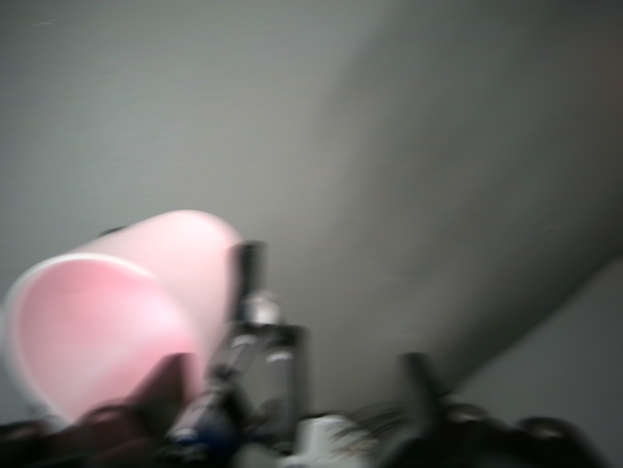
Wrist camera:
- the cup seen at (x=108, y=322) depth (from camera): 165 millimeters
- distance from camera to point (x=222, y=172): 533 millimeters
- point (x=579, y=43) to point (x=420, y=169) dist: 263 millimeters
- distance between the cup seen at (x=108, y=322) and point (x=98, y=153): 415 millimeters
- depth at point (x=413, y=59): 491 millimeters
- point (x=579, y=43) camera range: 505 millimeters
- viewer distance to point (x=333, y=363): 739 millimeters
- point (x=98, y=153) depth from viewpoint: 499 millimeters
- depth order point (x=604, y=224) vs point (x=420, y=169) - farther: point (x=604, y=224)
